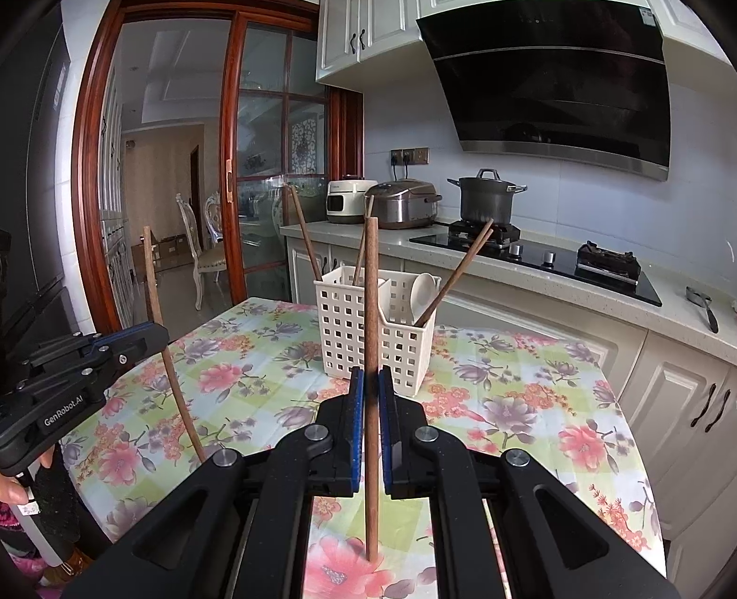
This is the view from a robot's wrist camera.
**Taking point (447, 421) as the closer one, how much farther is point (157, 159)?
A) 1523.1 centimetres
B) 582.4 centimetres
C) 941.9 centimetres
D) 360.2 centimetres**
D

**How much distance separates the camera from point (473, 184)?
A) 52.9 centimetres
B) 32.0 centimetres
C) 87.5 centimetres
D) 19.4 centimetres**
C

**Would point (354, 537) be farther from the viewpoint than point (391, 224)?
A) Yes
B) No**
B

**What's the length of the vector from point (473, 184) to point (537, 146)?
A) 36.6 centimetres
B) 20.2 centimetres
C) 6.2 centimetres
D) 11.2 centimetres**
A

